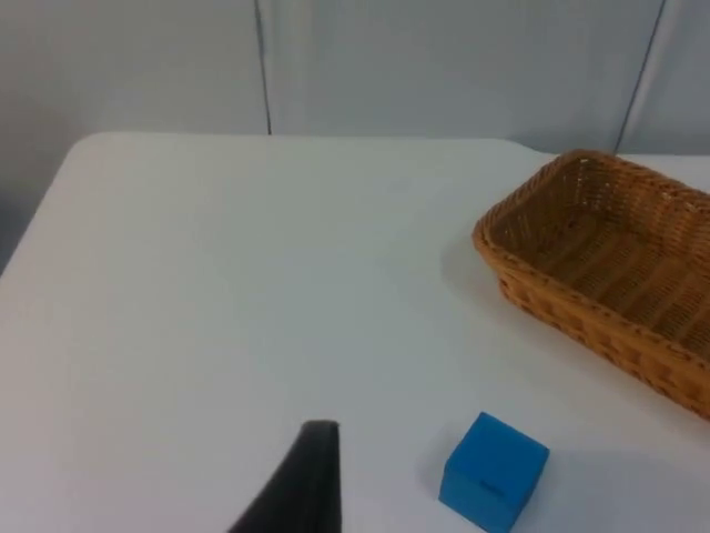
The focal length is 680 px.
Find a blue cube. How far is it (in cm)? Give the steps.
Position in the image: (493, 470)
Edges: (453, 452), (529, 497)
Apparent span = √((529 − 453)² + (497 − 452)²) = 88 px
Actual span ≈ 5.2 cm
Depth = focal length × actual span / apparent span = 680 × 5.2 / 88 = 40.2 cm
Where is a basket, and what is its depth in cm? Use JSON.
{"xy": [555, 307], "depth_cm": 53.9}
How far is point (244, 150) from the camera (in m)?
0.748
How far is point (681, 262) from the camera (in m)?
0.615
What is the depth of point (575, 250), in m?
0.624
